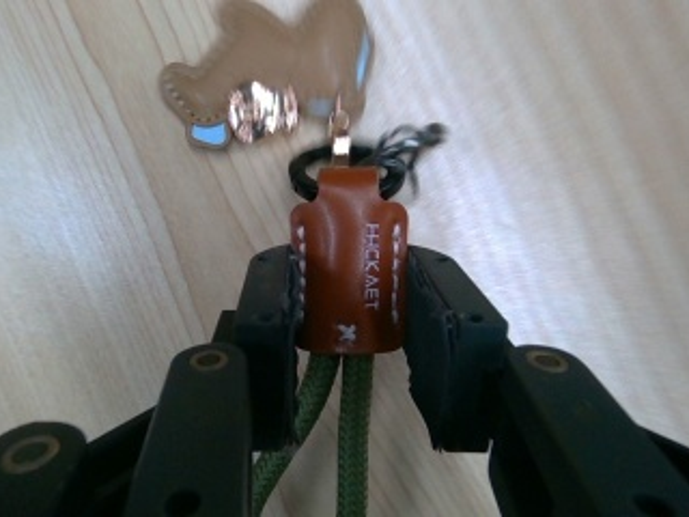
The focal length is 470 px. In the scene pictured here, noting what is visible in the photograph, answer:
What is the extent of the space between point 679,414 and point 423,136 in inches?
3.91

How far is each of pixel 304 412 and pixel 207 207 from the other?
6.3 centimetres

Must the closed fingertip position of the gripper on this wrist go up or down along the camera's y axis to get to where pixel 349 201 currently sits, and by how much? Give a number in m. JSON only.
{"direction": "up", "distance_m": 0.017}

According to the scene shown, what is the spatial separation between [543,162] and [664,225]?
0.115 feet

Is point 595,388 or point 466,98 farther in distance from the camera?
point 466,98

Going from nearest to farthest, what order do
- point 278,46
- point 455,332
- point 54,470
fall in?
1. point 54,470
2. point 455,332
3. point 278,46

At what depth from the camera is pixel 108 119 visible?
12.6cm

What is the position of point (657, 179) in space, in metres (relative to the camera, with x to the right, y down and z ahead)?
(0.082, -0.021, 0.128)

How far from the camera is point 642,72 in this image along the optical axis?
12.8cm

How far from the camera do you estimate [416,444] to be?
0.13 metres

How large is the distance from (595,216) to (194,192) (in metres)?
0.11

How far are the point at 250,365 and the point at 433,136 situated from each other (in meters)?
0.08

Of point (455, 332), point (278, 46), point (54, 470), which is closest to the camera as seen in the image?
point (54, 470)

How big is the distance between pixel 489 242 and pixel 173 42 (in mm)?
103

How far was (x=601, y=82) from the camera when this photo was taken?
0.419 ft

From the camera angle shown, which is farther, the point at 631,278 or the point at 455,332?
the point at 631,278

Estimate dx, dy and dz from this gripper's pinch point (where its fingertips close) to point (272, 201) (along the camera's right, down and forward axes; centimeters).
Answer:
(-2.0, -2.2, 1.4)

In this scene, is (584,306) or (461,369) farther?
(584,306)

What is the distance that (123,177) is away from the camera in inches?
4.98

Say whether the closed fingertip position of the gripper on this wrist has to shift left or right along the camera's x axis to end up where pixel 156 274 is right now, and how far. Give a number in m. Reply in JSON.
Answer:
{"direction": "left", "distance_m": 0.053}

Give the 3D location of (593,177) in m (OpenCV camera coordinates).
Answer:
(0.065, -0.021, 0.128)

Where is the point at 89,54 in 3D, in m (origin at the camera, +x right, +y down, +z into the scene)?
(-0.072, -0.057, 0.126)

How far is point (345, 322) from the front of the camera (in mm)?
90

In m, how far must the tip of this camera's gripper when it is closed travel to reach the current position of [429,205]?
0.03

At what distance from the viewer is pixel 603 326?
0.13 m

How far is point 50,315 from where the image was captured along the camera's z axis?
0.416ft

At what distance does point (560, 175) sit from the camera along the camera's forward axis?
12.8cm
